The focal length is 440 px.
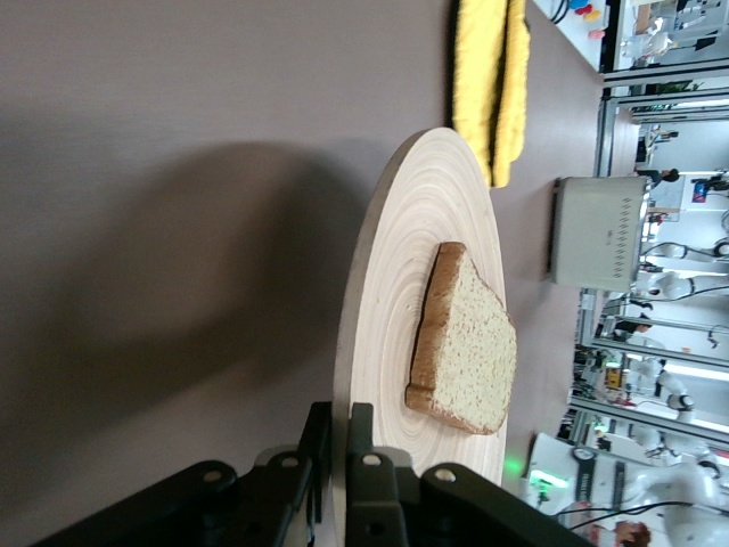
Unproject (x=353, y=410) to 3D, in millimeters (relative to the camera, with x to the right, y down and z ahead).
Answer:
(-5, 47, 156)

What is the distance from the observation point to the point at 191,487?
4.14 inches

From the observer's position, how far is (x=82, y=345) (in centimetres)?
17.6

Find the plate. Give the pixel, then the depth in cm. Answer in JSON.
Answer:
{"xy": [422, 228], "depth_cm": 24.7}

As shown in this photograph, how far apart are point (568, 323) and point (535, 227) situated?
27.05 inches

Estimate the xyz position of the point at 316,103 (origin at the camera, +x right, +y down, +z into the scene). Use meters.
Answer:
(-0.033, -0.112, 0.280)

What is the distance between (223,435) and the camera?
0.243m

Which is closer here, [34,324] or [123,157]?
[34,324]

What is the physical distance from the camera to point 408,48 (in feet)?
1.214

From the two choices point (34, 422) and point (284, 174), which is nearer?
point (34, 422)

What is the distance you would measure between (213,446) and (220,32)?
213 millimetres

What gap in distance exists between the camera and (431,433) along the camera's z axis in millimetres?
268

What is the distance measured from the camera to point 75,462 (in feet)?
0.582

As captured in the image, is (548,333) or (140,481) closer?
(140,481)

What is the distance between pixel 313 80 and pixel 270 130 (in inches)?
2.05

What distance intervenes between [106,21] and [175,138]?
0.162 ft

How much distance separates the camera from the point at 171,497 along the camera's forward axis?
0.101 meters

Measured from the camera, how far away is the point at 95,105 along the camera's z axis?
171 millimetres

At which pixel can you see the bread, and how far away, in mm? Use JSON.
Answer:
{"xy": [467, 354], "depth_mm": 286}
